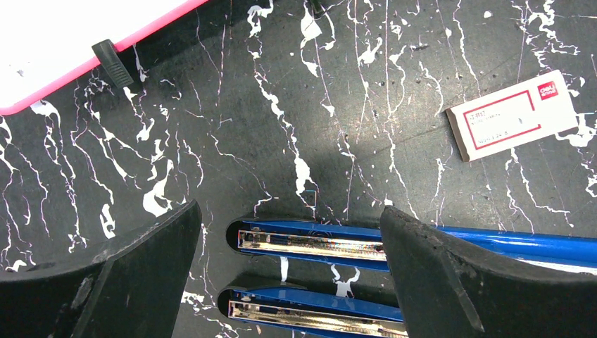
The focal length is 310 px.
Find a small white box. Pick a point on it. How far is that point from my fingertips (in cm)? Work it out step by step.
Where the fingertips would meet: at (288, 208), depth ≈ 14.9 cm
Small white box: at (523, 113), depth ≈ 19.6 cm
Ahead = object depth − fingertip depth = 19.6 − 14.9 = 4.7 cm
Right of the fingertips ≈ 15.3 cm
Down from the fingertips ≈ -5.6 cm
Total distance = √(ahead² + right² + down²) = √(4.7² + 15.3² + (-5.6)²) = 17.0 cm
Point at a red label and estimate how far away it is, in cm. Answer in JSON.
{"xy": [548, 91], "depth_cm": 19.3}
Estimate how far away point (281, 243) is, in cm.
21.4
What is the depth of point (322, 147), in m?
0.231
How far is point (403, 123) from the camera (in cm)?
22.0
